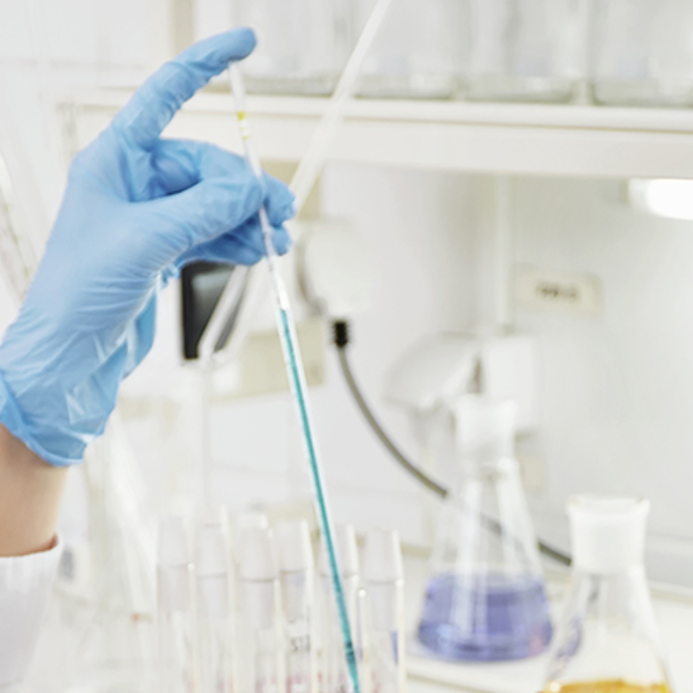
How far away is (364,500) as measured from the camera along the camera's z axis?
250cm

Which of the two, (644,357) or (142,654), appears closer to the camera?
(142,654)

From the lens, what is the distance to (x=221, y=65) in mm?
1502

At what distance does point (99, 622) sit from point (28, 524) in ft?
0.96

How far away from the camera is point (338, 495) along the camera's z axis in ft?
8.40

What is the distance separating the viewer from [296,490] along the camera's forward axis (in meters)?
2.60

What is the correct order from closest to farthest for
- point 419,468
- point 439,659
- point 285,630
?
1. point 285,630
2. point 439,659
3. point 419,468

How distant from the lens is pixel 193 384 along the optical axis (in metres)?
1.95

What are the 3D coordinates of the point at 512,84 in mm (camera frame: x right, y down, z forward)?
(149, -234, 1816)

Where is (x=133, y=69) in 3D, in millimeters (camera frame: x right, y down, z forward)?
(-284, -368, 2669)

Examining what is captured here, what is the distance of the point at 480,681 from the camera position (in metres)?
1.89

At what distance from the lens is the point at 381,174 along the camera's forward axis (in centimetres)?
237

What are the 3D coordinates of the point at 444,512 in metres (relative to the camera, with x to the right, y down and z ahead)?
(0.10, 0.17, 2.04)

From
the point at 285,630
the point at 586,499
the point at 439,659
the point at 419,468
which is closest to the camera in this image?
the point at 285,630

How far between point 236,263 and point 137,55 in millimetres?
1321

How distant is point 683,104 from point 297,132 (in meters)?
0.34

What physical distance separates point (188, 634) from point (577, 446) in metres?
0.89

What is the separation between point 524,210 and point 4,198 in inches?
26.9

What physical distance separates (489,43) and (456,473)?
0.43m

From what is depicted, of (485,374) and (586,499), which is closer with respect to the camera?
(586,499)

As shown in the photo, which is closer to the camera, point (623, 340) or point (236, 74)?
point (236, 74)

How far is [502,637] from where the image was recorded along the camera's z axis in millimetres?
1976

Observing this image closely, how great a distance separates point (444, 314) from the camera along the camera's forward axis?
7.60 ft
